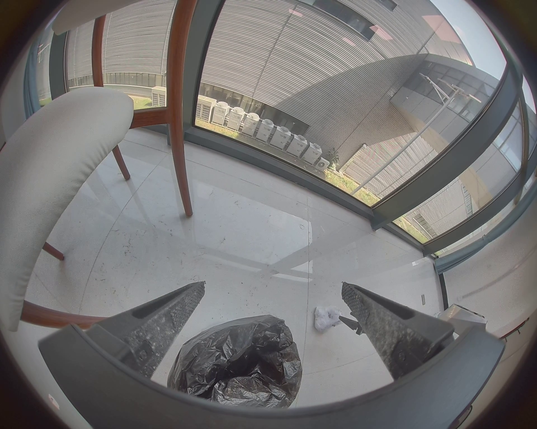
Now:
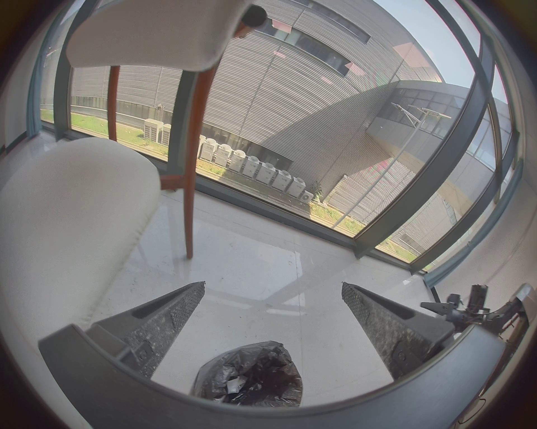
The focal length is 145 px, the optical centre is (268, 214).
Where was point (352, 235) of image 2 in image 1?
[369, 205]
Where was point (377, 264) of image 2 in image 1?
[392, 238]
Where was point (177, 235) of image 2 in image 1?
[177, 193]
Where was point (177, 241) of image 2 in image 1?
[177, 199]
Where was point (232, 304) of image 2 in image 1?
[234, 269]
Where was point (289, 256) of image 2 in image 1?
[301, 219]
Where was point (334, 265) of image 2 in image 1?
[349, 234]
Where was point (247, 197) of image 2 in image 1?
[257, 153]
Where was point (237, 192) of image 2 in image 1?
[246, 146]
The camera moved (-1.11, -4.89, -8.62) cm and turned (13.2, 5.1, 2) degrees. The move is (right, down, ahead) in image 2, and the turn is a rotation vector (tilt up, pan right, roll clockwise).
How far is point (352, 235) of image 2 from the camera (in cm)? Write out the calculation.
In image 1: (369, 205)
Lens distortion: too large to triangulate
Depth ≈ 117.9 cm
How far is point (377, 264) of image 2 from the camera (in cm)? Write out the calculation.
In image 1: (392, 238)
Lens distortion: too large to triangulate
Depth ≈ 121.7 cm
